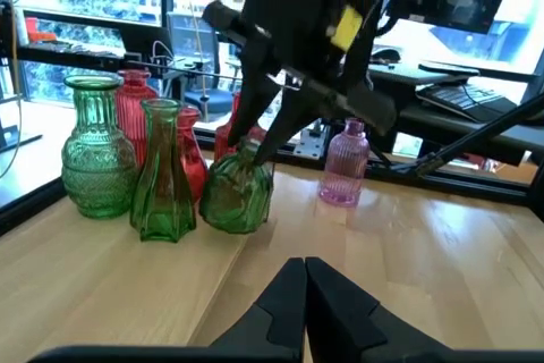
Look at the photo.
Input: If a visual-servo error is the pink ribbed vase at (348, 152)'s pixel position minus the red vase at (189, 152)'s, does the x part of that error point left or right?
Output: Right.
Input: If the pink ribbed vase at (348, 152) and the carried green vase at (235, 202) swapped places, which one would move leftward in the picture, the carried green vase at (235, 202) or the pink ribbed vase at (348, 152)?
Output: The pink ribbed vase.
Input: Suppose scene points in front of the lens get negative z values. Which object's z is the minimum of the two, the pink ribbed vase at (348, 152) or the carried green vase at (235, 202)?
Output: The pink ribbed vase.
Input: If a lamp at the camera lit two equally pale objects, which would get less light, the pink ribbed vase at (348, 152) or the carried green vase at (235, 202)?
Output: The pink ribbed vase.
